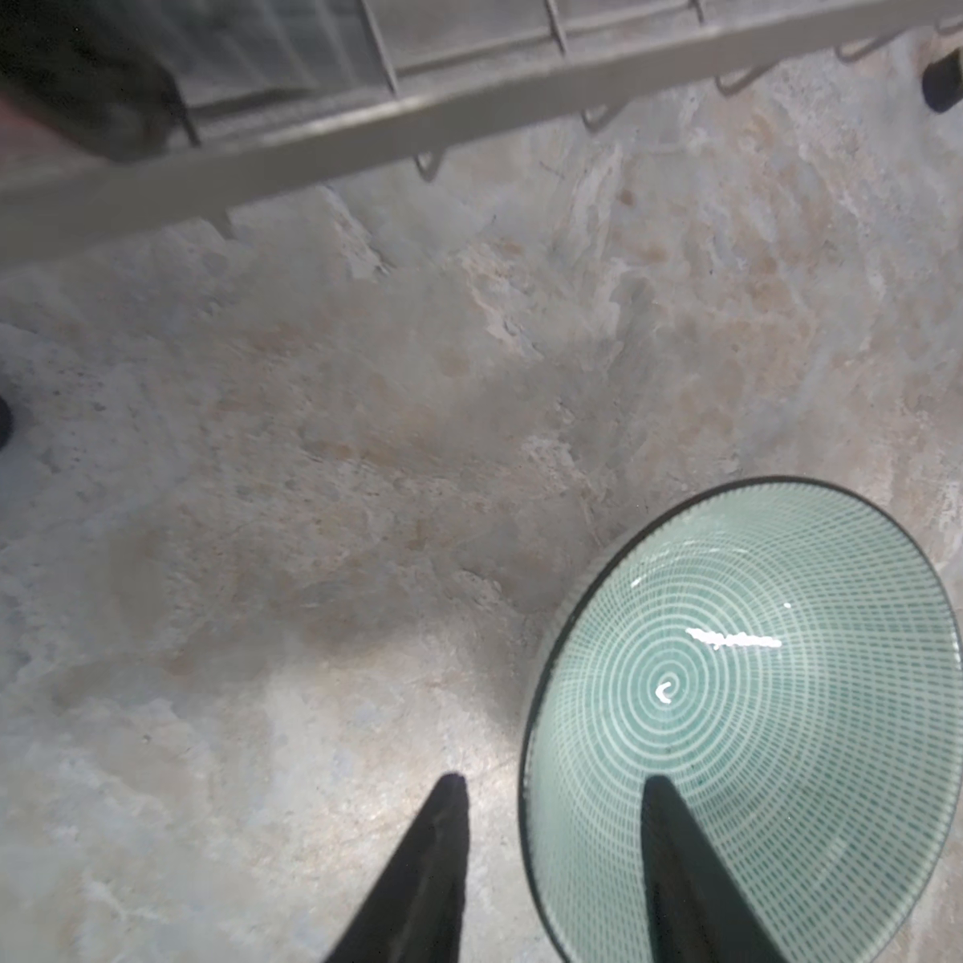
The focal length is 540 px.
<question>Tell me the along-axis distance from the gripper's tips to the mint-green bowl at <751, 656>.</question>
<answer>Counting only the direction the gripper points, the mint-green bowl at <751, 656> is ahead of the jaw tips by 2.4 inches.</answer>
<question>Align with the mint-green bowl at <751, 656>: left or right?</question>
<answer>With the gripper as reference, the mint-green bowl at <751, 656> sits to the right.</answer>
